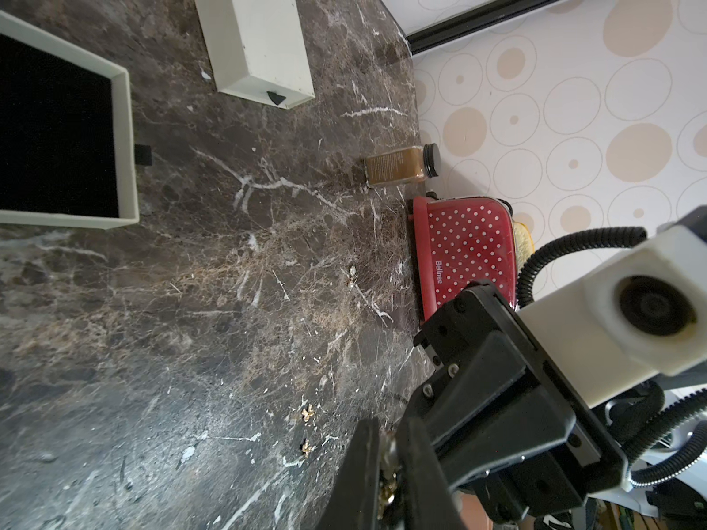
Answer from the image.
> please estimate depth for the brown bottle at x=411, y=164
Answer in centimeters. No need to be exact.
41
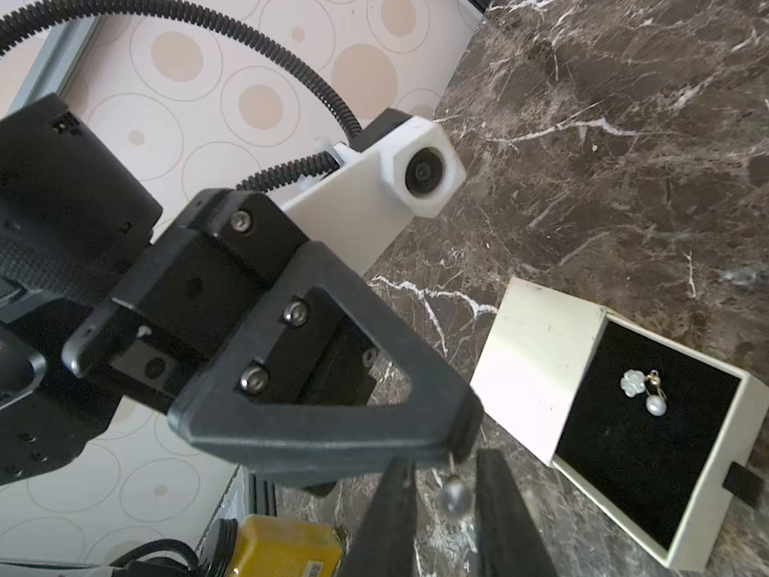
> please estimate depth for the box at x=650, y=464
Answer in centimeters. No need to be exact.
18
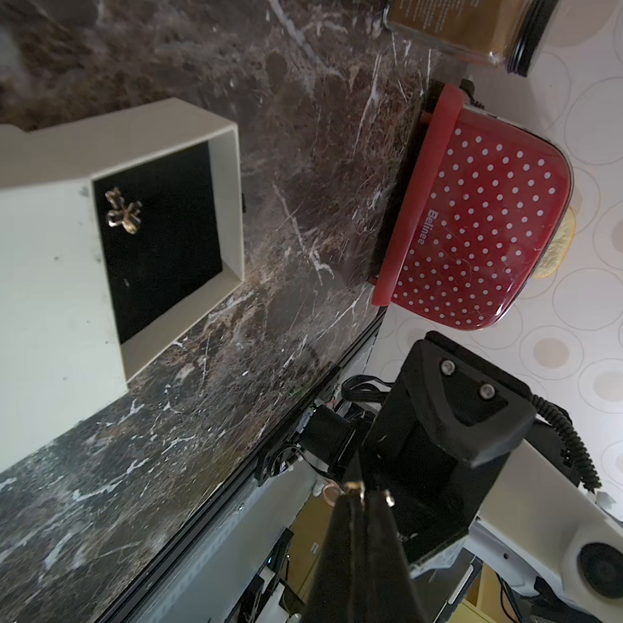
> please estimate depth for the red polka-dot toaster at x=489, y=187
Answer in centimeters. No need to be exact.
40
